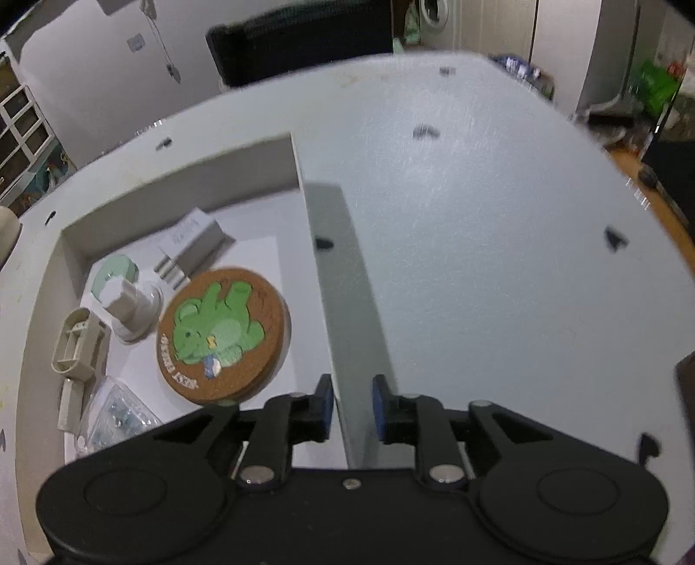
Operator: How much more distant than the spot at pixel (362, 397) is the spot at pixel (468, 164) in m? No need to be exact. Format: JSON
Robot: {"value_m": 0.08}
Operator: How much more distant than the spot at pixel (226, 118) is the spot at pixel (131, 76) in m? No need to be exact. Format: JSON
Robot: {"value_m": 0.31}
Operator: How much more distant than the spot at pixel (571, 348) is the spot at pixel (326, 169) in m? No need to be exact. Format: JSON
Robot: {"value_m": 0.10}
